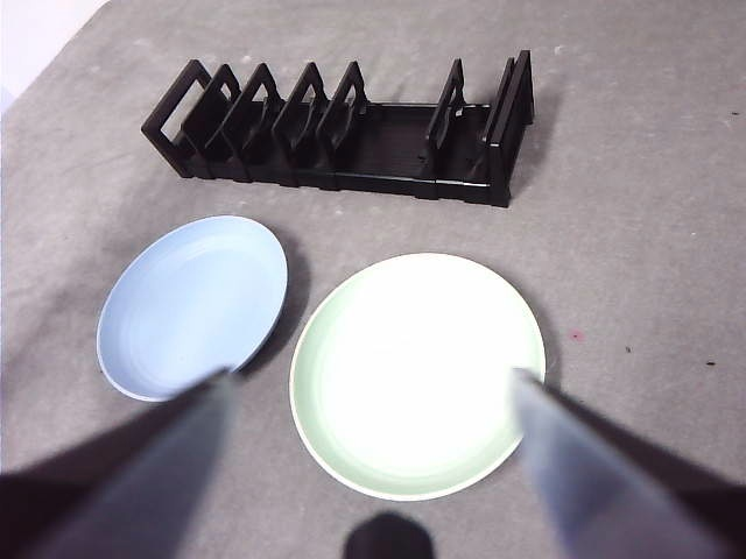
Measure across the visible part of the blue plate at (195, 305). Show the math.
Real span ≈ 19.6 cm
Edges: (97, 346), (286, 264)
Span in pixels = sqrt((286 - 97)^2 + (346 - 264)^2) = 206 px
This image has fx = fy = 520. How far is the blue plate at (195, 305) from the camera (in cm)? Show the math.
Distance = focal length * real span / span in pixels = 520 * 19.6 / 206 = 49.5 cm
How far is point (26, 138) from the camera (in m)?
0.802
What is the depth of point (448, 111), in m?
0.528
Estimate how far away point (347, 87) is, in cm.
54.8
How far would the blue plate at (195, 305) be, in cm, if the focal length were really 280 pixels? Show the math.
Distance = focal length * real span / span in pixels = 280 * 19.6 / 206 = 26.6 cm
